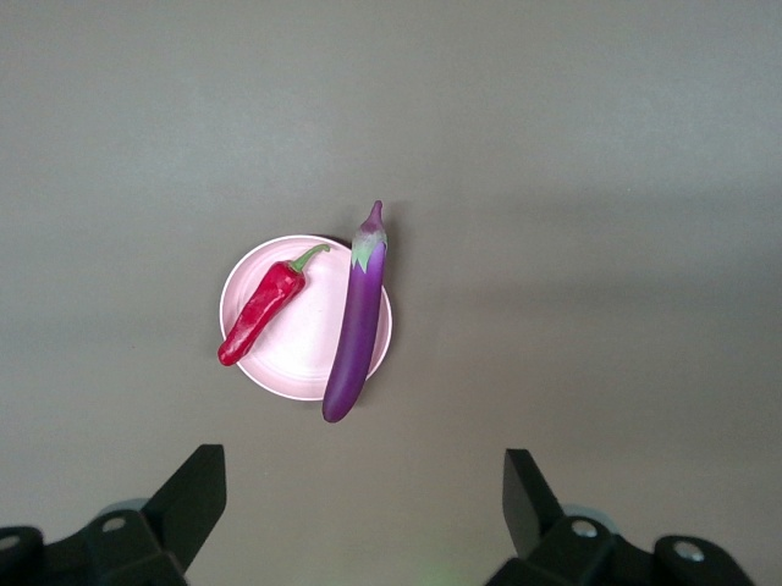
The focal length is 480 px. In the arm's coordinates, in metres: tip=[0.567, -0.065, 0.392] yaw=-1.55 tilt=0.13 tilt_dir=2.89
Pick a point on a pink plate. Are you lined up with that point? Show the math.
Pink plate: pixel (302, 348)
Where the gripper would land: (397, 280)
Error right in the image ≈ -0.116 m
Error up in the image ≈ -0.081 m
Image right, in the arm's axes = (cos(yaw), sin(yaw)) = (cos(-1.55), sin(-1.55)) = (0.021, -1.000)
Image up, in the arm's axes = (-sin(yaw), cos(yaw)) = (1.000, 0.021)
Move = error right × image right + error up × image up = -0.116 × (0.021, -1.000) + (-0.081) × (1.000, 0.021) = (-0.083, 0.114) m
New position = tip + move = (0.567, -0.065) + (-0.083, 0.114) = (0.484, 0.049) m
Distance to move = √((-0.083)² + 0.114²) = 0.141 m
Lined up (within 0.02 m)? 0.141 ≥ 0.02, so no
